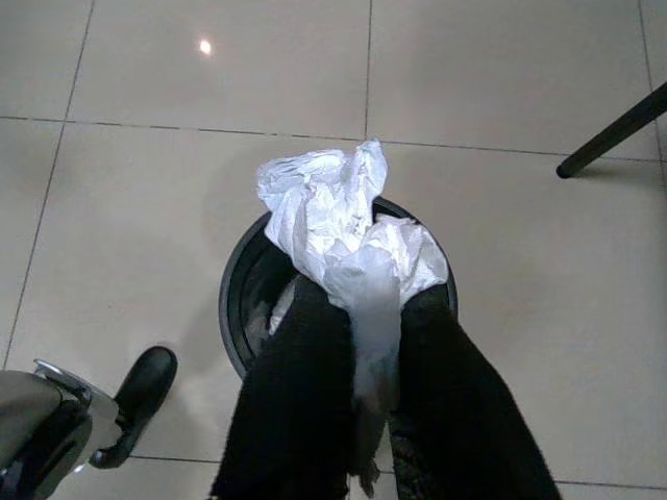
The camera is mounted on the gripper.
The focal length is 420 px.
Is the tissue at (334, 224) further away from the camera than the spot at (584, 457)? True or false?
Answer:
False
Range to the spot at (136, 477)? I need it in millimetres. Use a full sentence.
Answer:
The distance from the camera to the spot at (136, 477) comes out to 618 millimeters.
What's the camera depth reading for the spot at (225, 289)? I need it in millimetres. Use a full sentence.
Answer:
The range from the camera to the spot at (225, 289) is 441 millimeters.
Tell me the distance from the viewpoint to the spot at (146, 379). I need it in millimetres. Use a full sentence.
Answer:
The camera sees the spot at (146, 379) at a depth of 610 millimeters.
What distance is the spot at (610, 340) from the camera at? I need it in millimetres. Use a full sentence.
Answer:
In camera coordinates, the spot at (610, 340) has a depth of 670 millimeters.
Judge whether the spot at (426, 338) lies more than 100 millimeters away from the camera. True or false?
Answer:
False
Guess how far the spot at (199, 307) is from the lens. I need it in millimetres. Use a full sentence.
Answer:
From the viewpoint of this photo, the spot at (199, 307) is 670 millimeters away.
